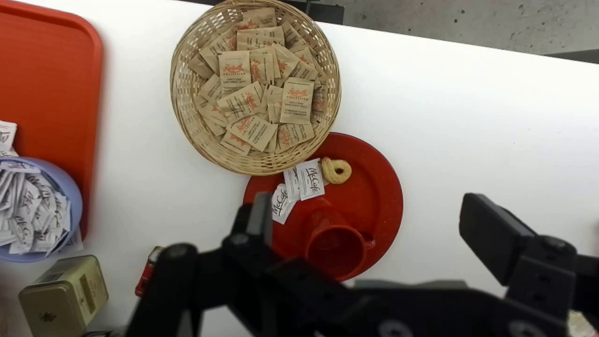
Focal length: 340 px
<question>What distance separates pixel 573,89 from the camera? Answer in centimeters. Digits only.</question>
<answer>53.3</answer>
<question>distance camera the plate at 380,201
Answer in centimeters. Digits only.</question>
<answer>53.7</answer>
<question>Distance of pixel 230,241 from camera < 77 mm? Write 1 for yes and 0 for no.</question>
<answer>0</answer>
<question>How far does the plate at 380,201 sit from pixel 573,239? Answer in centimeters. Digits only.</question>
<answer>36.2</answer>
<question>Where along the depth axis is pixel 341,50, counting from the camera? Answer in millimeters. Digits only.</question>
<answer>494</answer>
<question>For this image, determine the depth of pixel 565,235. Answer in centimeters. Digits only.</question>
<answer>59.4</answer>
